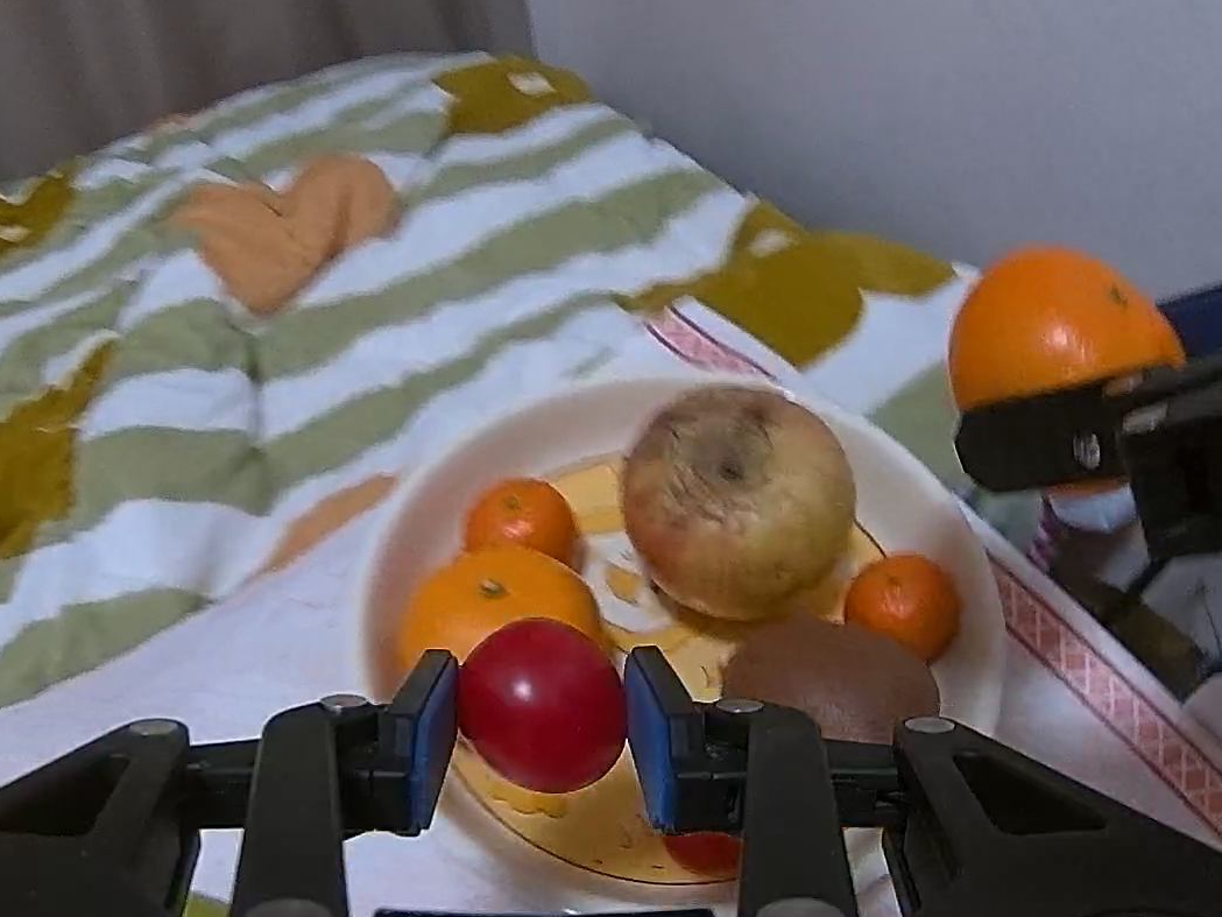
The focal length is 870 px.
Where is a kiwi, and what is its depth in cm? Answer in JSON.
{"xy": [848, 679], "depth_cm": 21.8}
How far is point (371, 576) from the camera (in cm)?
26.4
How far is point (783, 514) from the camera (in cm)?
23.9
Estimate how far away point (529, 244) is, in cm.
76.4
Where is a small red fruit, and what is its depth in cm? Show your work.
Location: (538, 695)
Edges: (541, 620), (541, 791)
Size in pixels = 791 − 620 = 171 px
Actual size ≈ 3.0 cm
Depth = focal length × actual size ÷ size in pixels = 870 × 3.0 ÷ 171 = 15.3 cm
